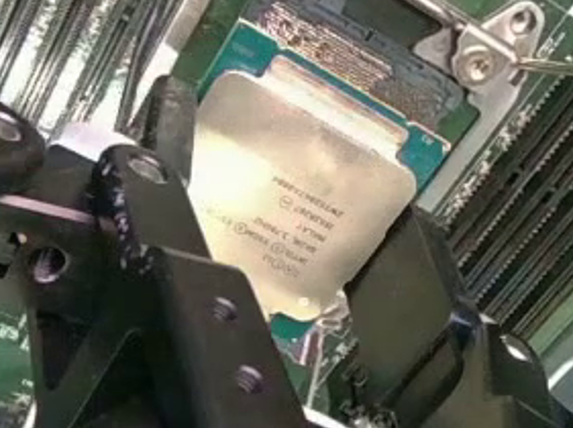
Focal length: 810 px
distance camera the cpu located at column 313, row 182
Roughly 14.5 centimeters.
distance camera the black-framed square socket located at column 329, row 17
Roughly 17.5 centimeters.
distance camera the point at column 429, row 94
Roughly 18.4 centimeters.
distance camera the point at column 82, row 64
Roughly 17.6 centimeters.
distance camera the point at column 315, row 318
Roughly 16.0 centimeters.
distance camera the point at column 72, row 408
Roughly 9.4 centimeters.
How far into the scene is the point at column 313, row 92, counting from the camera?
I'd estimate 14.2 centimeters.
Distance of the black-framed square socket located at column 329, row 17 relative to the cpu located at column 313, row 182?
Roughly 4.8 centimeters in a straight line.
